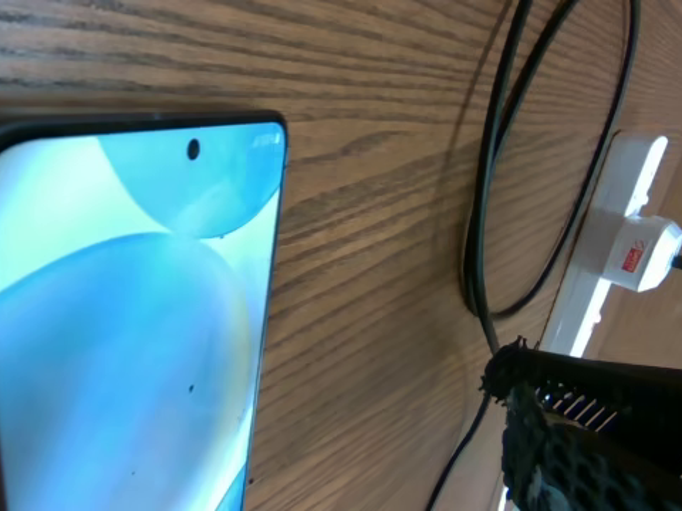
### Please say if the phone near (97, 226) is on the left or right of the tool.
Left.

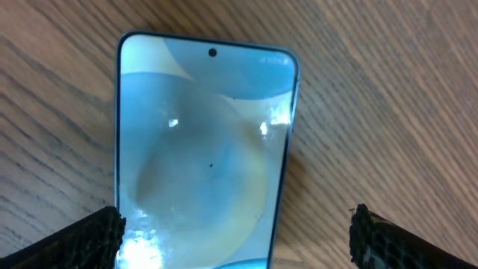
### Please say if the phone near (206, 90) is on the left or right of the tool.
Left.

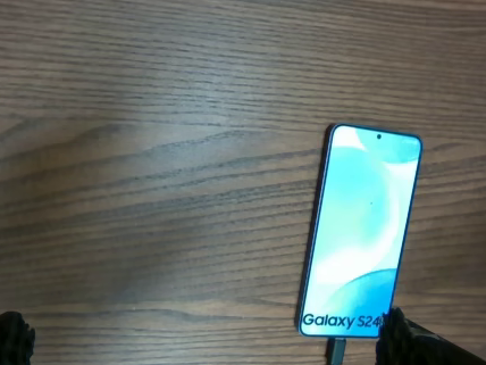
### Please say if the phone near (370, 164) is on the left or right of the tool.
Right.

